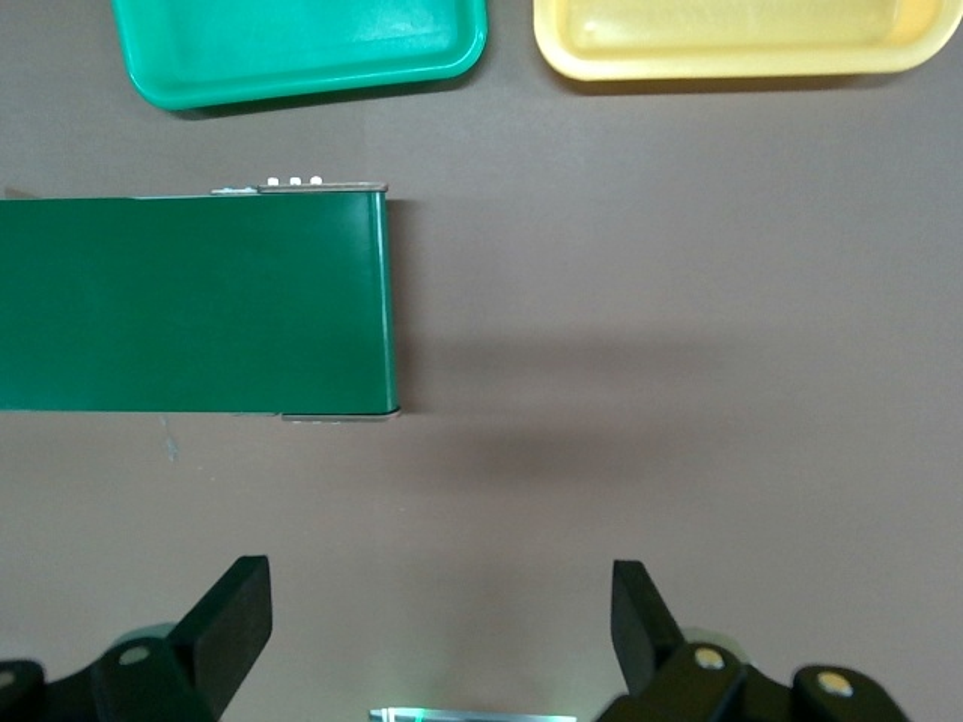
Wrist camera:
gripper lateral delta to the green tray at (196, 53): left 20cm
fingertip aim correction toward the yellow tray at (590, 38): right 9cm, then up 25cm
the green tray at (196, 53) approach depth from the gripper tips: 29cm
estimated depth of the yellow tray at (590, 38): 40cm
